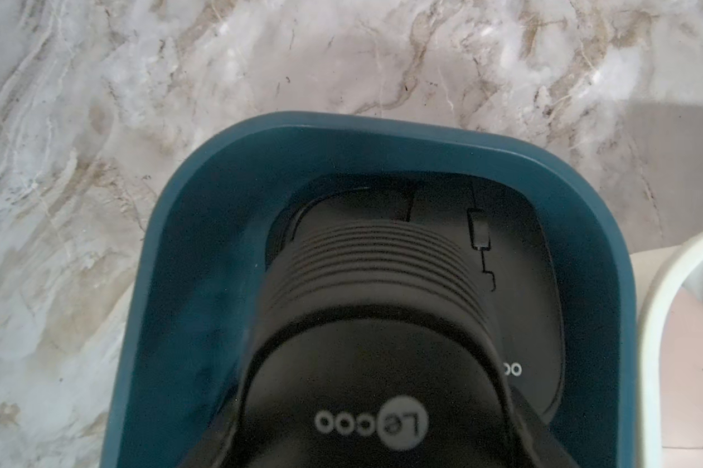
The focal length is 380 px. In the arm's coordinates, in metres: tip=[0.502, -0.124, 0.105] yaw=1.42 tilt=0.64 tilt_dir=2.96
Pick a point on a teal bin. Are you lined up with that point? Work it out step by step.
Teal bin: at (239, 179)
Spot straight below the gripper: (365, 411)
Offset right in the image: about -0.049 m
Offset up in the image: about 0.066 m
Image right, in the arm's axes = (cos(yaw), sin(yaw)) = (cos(1.42), sin(1.42)) = (0.150, 0.989)
Image up, in the arm's axes = (-sin(yaw), cos(yaw)) = (-0.989, 0.150)
Move = offset right * image right + offset up * image up = -0.049 * (0.150, 0.989) + 0.066 * (-0.989, 0.150) = (-0.073, -0.039) m
Goal = tip + move = (0.502, -0.124) + (-0.073, -0.039) = (0.429, -0.163) m
Distance to move = sqrt((-0.073)^2 + (-0.039)^2) = 0.083 m
Lined up (within 0.02 m)? 0.083 >= 0.02, so no
